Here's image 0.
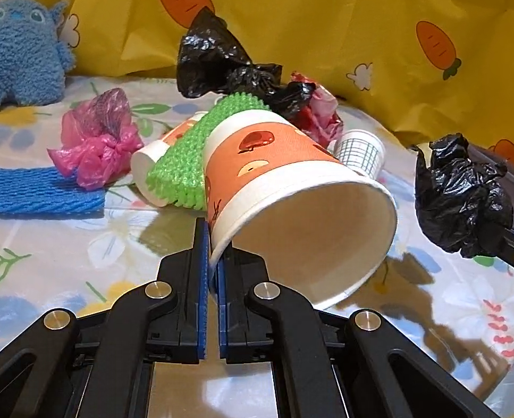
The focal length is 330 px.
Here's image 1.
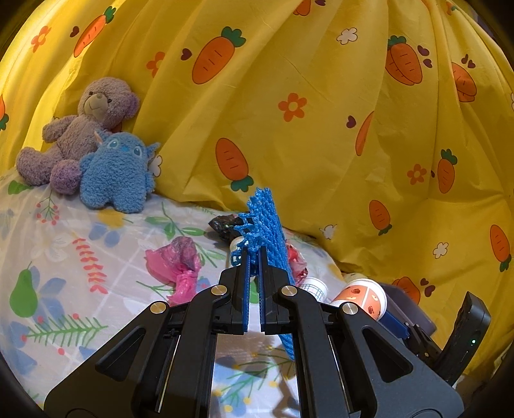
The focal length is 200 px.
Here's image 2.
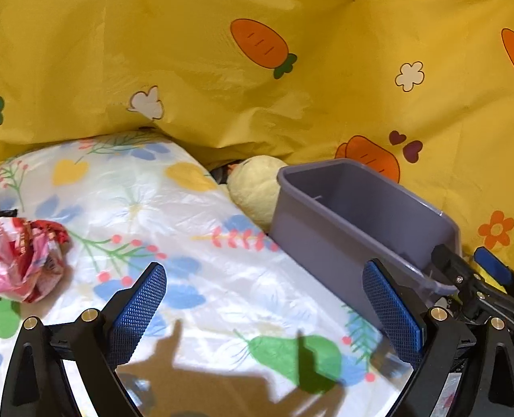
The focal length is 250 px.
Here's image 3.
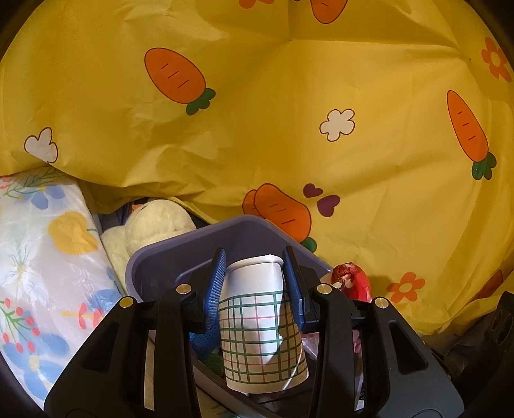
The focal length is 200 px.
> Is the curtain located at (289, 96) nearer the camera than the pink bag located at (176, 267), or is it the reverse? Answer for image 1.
Should be the pink bag.
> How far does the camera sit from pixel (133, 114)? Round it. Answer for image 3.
I'd estimate 27cm.
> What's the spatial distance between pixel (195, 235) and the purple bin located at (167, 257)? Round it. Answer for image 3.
Close to 4cm.
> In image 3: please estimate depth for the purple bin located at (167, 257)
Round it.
It's about 18cm away.
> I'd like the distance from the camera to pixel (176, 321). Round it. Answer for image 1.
6cm.
